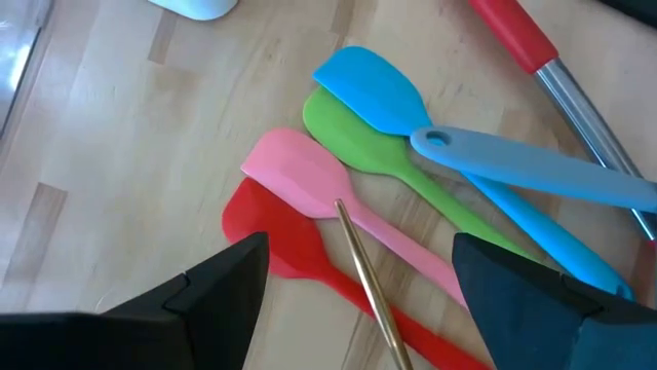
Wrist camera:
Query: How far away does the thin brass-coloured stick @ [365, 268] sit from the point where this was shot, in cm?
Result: 17.7 centimeters
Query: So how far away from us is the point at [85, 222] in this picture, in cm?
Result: 20.6 centimeters
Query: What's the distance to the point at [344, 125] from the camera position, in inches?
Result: 7.3 inches
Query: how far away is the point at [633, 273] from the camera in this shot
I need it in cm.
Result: 17.4 centimeters
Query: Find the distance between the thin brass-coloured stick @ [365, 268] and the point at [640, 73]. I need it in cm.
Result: 18.4 centimeters
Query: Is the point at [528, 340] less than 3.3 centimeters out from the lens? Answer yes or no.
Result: no
